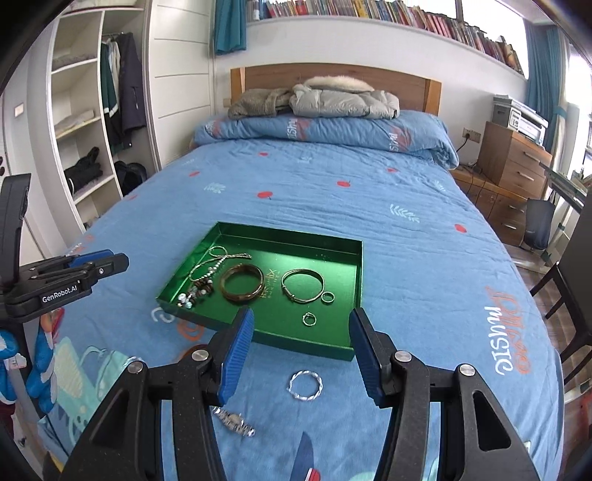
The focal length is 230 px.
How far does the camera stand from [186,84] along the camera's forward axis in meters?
1.168

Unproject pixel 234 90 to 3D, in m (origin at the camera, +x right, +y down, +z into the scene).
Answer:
(-0.523, -1.268, 1.404)

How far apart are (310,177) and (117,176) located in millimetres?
1254

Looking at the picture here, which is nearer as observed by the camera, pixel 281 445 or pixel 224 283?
pixel 281 445

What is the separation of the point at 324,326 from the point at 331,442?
163 mm

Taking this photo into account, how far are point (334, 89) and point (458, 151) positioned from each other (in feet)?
3.607

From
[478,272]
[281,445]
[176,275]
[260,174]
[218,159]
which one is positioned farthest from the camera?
[218,159]

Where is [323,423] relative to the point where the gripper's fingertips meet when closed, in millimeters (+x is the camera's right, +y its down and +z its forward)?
(24, 158, 75)

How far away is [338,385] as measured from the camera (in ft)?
0.792

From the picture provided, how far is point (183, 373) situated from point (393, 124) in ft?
4.310

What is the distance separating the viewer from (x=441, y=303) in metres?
0.336

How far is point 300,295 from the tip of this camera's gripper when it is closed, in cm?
22.5

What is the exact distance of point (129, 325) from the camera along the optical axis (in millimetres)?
287

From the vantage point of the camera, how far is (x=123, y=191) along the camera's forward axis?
1108 mm

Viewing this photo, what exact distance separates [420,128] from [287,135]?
734mm

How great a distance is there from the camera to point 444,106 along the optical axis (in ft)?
3.829

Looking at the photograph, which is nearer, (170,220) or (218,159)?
(170,220)

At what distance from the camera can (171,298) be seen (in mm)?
327

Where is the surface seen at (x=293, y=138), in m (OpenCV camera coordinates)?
(-0.043, -0.613, 1.120)

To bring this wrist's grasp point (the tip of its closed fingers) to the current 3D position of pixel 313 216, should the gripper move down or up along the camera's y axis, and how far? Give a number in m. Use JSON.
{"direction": "up", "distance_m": 0.122}

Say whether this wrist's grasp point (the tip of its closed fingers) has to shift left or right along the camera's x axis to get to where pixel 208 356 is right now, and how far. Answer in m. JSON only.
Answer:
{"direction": "left", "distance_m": 0.037}

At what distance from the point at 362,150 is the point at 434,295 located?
91.2 centimetres

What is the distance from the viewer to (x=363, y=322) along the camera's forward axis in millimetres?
104

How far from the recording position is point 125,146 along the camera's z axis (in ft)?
3.436

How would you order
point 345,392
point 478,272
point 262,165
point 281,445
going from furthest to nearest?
point 262,165, point 478,272, point 345,392, point 281,445

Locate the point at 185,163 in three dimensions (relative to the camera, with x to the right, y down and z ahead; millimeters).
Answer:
(-541, -417, 911)

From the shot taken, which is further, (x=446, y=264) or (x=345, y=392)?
(x=446, y=264)
